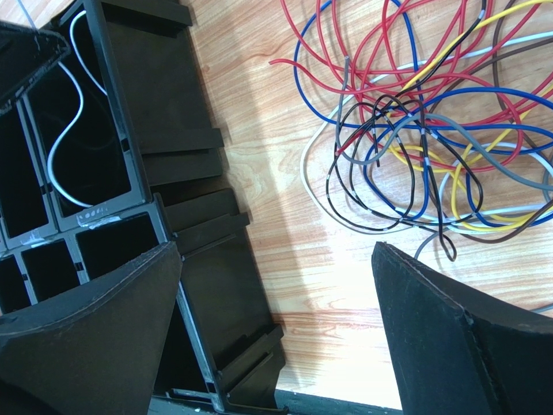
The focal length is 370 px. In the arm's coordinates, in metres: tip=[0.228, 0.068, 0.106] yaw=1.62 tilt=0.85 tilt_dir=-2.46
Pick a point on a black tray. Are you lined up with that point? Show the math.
Black tray: at (198, 164)
Going straight down, the gripper lands at: (362, 205)
Gap right in the image ≈ -0.108 m
Gap up in the image ≈ 0.021 m
Image right, in the arm's axes = (cos(yaw), sin(yaw)) = (cos(1.62), sin(1.62)) = (-0.049, 0.999)
Image up, in the arm's axes = (-sin(yaw), cos(yaw)) = (-0.999, -0.049)
Move = gap right × image right + gap up × image up = -0.108 × (-0.049, 0.999) + 0.021 × (-0.999, -0.049) = (-0.016, -0.109) m
Goal = tip + move = (0.228, 0.068) + (-0.016, -0.109) = (0.212, -0.041) m
Length of the move = √((-0.016)² + (-0.109)²) = 0.110 m
Lined up (within 0.02 m)? 0.110 ≥ 0.02, so no
